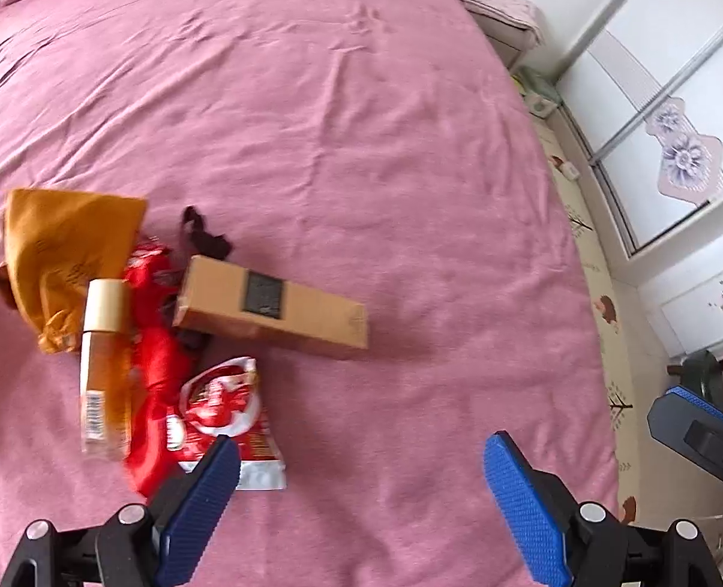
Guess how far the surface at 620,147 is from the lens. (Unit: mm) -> 1277 mm
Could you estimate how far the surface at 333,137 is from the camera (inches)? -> 15.1 in
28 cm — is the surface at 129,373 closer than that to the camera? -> Yep
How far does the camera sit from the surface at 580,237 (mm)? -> 1320 mm
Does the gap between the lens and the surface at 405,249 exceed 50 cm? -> Nope
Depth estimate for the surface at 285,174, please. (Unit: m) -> 0.342 m
